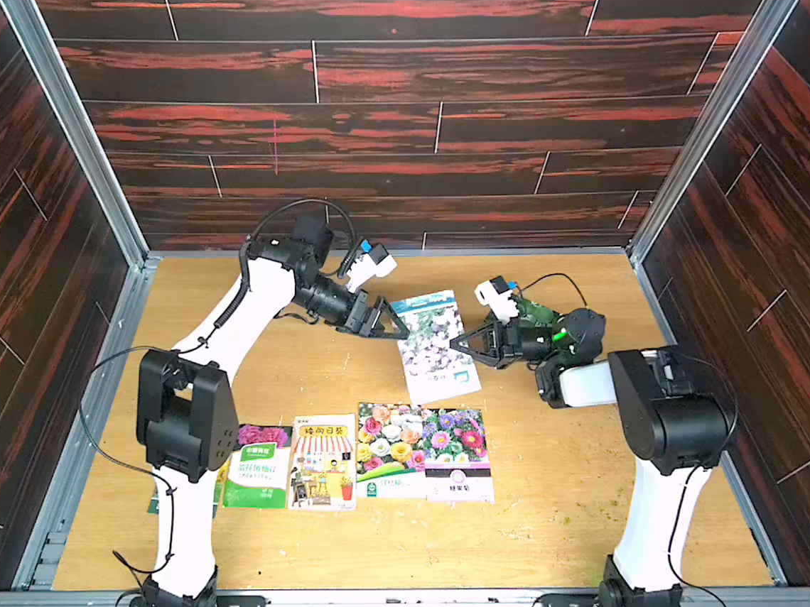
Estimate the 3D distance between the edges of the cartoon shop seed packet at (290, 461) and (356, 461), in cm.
11.4
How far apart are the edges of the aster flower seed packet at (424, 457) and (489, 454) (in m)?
0.114
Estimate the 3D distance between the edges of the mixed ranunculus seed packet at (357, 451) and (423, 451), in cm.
11.8
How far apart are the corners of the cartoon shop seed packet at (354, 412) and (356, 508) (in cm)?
16.6
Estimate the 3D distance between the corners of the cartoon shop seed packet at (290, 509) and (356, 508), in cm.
11.0
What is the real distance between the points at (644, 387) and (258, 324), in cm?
44.1
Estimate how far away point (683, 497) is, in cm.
57.8
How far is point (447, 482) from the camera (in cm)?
88.8
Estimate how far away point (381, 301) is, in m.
0.747
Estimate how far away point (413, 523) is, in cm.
84.7
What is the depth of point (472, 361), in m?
0.837
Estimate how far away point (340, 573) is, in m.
0.805
